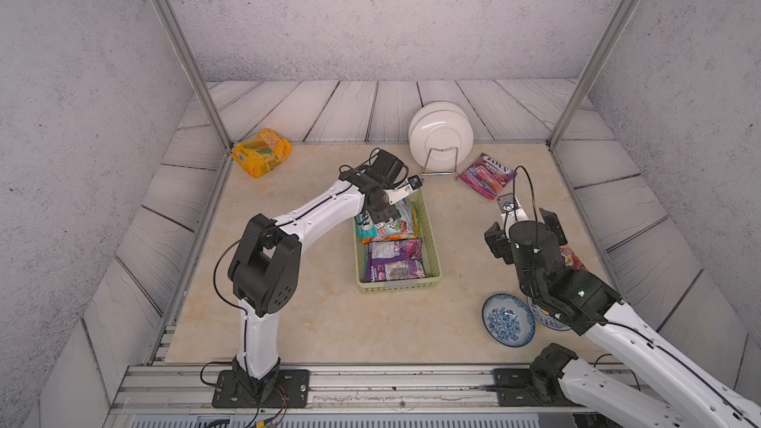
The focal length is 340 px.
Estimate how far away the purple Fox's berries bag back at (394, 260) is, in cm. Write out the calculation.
Edge pixels: (392, 239), (396, 280)
Real span: about 10.8 cm
Span in pixels = sqrt((396 - 392)^2 + (280 - 239)^2) = 41 px
Depth = focal length * real span / span in pixels = 340 * 10.8 / 41 = 89.6 cm
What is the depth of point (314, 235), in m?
0.56
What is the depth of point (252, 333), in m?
0.57
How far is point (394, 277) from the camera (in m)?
0.85
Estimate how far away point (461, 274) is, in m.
0.92
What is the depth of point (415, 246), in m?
0.92
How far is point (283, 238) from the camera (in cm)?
50.8
